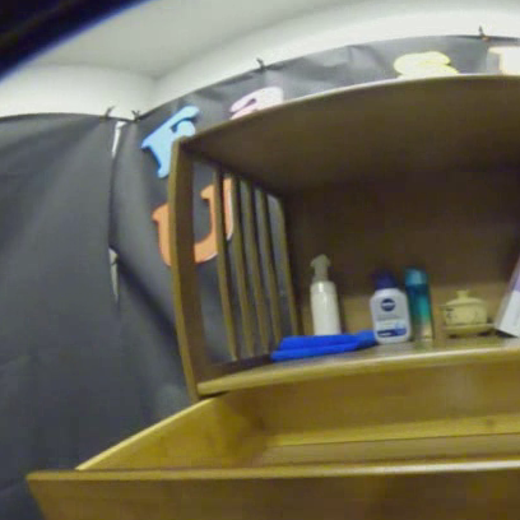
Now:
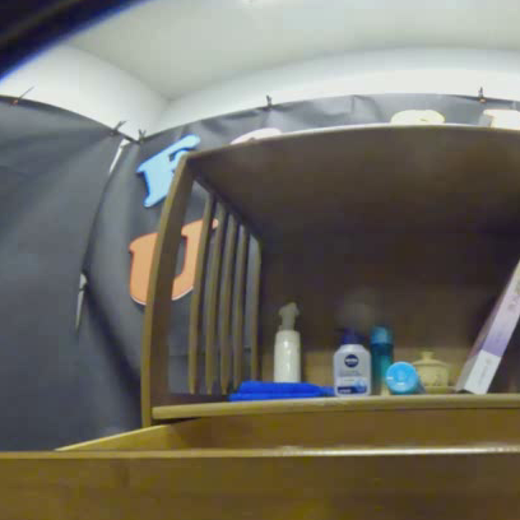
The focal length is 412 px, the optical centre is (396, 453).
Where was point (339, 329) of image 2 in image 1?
[373, 274]
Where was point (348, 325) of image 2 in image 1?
[382, 268]
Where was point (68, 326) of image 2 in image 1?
[107, 300]
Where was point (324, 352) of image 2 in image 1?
[360, 297]
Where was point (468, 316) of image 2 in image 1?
[502, 252]
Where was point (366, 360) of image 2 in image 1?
[403, 302]
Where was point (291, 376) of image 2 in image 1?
[330, 326]
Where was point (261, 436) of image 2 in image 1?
[303, 396]
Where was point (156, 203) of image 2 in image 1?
[166, 176]
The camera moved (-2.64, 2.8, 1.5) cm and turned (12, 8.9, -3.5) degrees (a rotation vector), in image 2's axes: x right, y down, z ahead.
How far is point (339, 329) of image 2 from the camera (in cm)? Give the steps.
Same point in image 1: (373, 274)
Lens distortion: too large to triangulate
Estimated depth ≈ 69.1 cm
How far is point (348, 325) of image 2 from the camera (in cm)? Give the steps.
Same point in image 1: (382, 268)
Lens distortion: too large to triangulate
Estimated depth ≈ 69.0 cm
